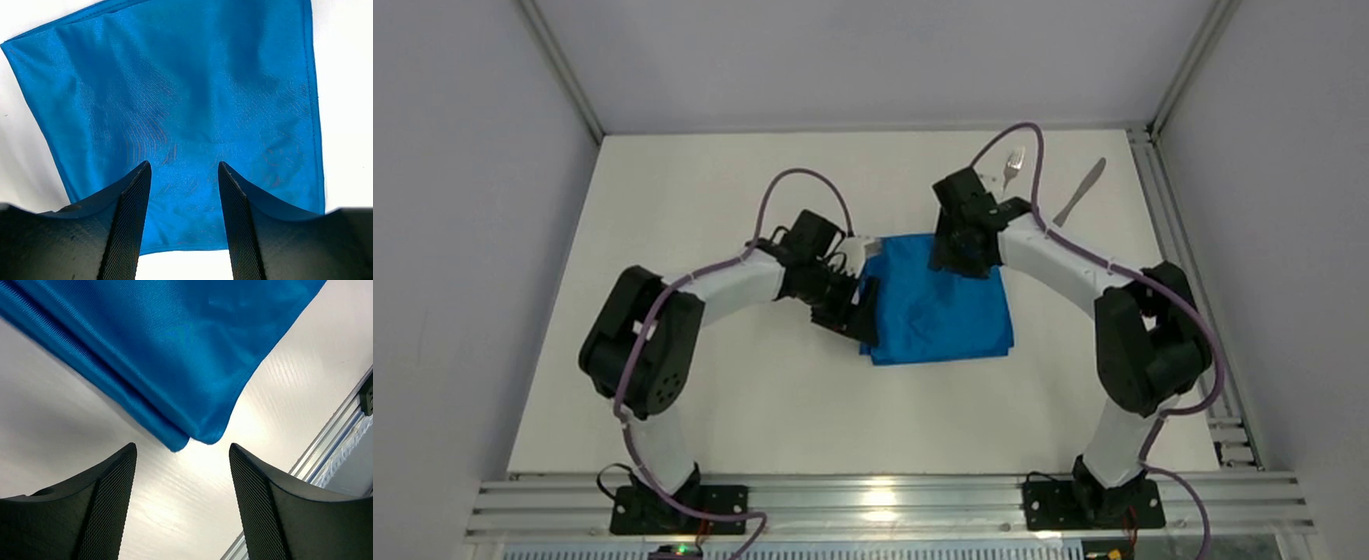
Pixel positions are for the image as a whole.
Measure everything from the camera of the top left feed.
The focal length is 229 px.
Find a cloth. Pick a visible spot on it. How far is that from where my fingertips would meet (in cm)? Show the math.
Where the fingertips would meet: at (183, 167), depth: about 14.9 cm
Cloth: at (186, 105), depth: about 20.1 cm
Ahead = object depth - fingertip depth = 20.1 - 14.9 = 5.2 cm
Right of the fingertips: about 0.2 cm
Down from the fingertips: about -4.8 cm
Straight-line distance = sqrt(ahead^2 + right^2 + down^2) = sqrt(5.2^2 + 0.2^2 + (-4.8)^2) = 7.1 cm
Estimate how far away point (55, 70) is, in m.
0.21
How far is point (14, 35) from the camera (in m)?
0.20
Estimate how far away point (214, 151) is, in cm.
21.3
